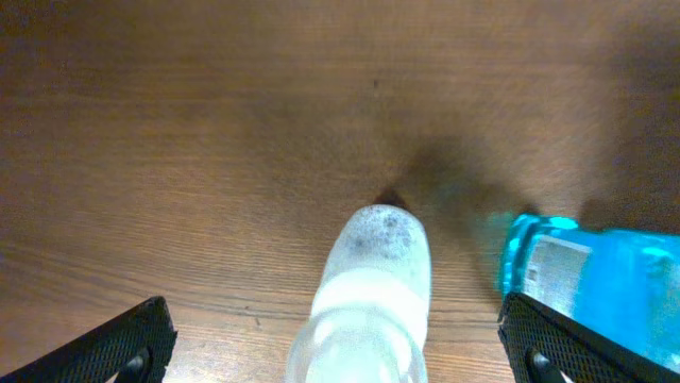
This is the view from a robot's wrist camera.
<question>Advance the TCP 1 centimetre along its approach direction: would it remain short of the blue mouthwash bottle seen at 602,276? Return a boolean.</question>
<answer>True</answer>
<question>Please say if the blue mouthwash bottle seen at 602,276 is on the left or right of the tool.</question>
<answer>Right.</answer>
